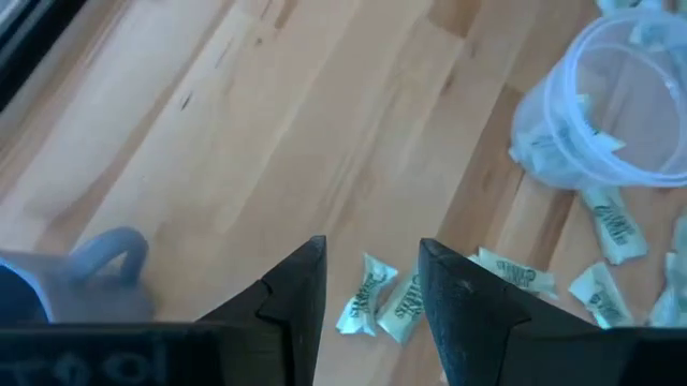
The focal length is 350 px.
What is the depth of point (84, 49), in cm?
25.9
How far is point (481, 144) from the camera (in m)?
0.272
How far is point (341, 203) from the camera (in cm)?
25.4
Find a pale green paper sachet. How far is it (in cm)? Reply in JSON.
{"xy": [356, 320], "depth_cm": 23.3}
